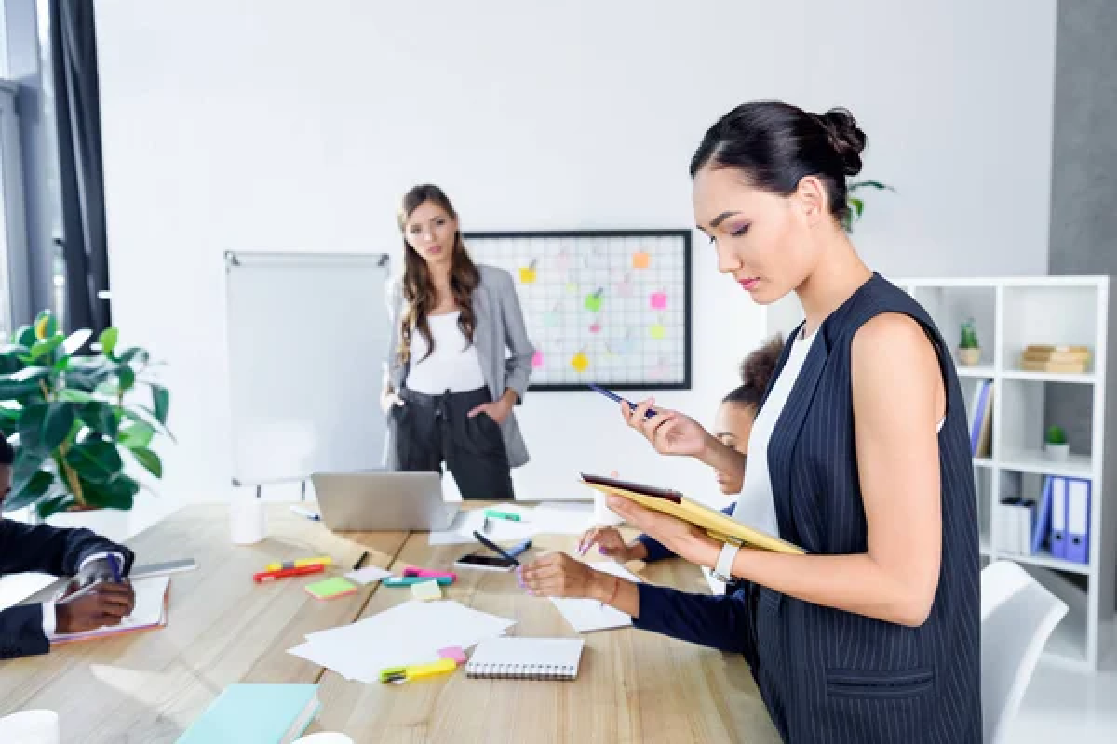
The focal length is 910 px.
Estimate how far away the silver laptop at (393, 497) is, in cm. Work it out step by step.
Opposite edges: (318, 508), (455, 506)
True size across the view ≈ 31.8 cm
Apparent size = √((455 − 318)² + (508 − 506)²) = 137 px
Distance = focal length × true size ÷ apparent size = 910 × 31.8 ÷ 137 = 211.2 cm
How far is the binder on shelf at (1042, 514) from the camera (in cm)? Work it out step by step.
Opposite edges: (1050, 476), (1037, 553)
True size across the view ≈ 27.2 cm
Apparent size = √((1050 − 1037)² + (553 − 476)²) = 78 px
Distance = focal length × true size ÷ apparent size = 910 × 27.2 ÷ 78 = 317.3 cm
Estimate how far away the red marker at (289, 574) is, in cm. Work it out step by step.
Opposite edges: (253, 578), (326, 566)
True size across the view ≈ 14.8 cm
Apparent size = √((326 − 253)² + (578 − 566)²) = 74 px
Distance = focal length × true size ÷ apparent size = 910 × 14.8 ÷ 74 = 182.0 cm
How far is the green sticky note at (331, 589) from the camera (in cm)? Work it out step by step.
Opposite edges: (309, 593), (354, 582)
True size across the view ≈ 8.7 cm
Apparent size = √((354 − 309)² + (593 − 582)²) = 46 px
Distance = focal length × true size ÷ apparent size = 910 × 8.7 ÷ 46 = 172.1 cm
